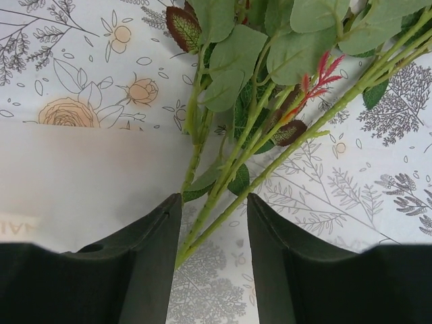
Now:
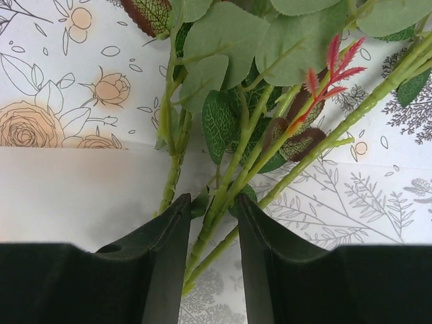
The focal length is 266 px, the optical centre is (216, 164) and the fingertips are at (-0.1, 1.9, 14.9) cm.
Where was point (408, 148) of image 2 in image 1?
[378, 149]
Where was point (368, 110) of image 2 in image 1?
[341, 109]
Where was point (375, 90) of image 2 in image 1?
[346, 94]
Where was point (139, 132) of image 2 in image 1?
[163, 127]
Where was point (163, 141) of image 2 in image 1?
[187, 133]
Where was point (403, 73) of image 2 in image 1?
[366, 82]
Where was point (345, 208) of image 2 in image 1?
[328, 197]
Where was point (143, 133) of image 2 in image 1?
[166, 128]
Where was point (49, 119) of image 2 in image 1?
[88, 113]
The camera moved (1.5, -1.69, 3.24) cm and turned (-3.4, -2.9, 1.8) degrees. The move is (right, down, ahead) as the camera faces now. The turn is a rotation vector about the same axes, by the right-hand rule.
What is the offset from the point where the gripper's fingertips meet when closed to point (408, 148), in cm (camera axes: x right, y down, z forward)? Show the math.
Same point in image 1: (378, 149)
Lens distortion: small
Corrected for the turn = (378, 149) rotated by (3.4, 2.9, -1.8) degrees = (397, 127)
Parallax in y = 127 - 148 = -21 px
Pixels from centre = 127 - 164 = -37 px
Depth = (focal length * move down - pixels from centre * move ahead) / parallax = (266 * (-1.69) - (-37) * 3.24) / (-21) = (-449.54 - (-119.88)) / (-21) = -329.66 / (-21) = 15.7 cm
Right of the camera: about 11.5 cm
Down from the camera: about -1.0 cm
Offset = (right, down, depth) - fingertips = (11.5, -1.0, 15.7) - (-0.1, 1.9, 14.9) = (11.6, -2.9, 0.8) cm
Is that point where the fingertips would close? no
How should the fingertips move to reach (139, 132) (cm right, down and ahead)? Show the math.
Same point in image 1: (163, 127)
Lens distortion: small
Corrected for the turn = (163, 127) rotated by (3.4, 2.9, -1.8) degrees = (175, 113)
Parallax in x = 175 - 139 = 36 px
Pixels from centre = 175 - 216 = -41 px
Depth = (focal length * move right - pixels from centre * move ahead) / parallax = (266 * 1.5 - (-41) * 3.24) / 36 = (399 - (-132.84)) / 36 = 531.84 / 36 = 14.8 cm
Right of the camera = (x - centre x) * depth / focal length = (139 - 216) * 14.8 / 266 = -4.3 cm
Down from the camera = (y - centre y) * depth / focal length = (132 - 164) * 14.8 / 266 = -1.8 cm
Offset = (right, down, depth) - fingertips = (-4.3, -1.8, 14.8) - (-0.1, 1.9, 14.9) = (-4.2, -3.7, -0.1) cm
Is that point where the fingertips would close? no
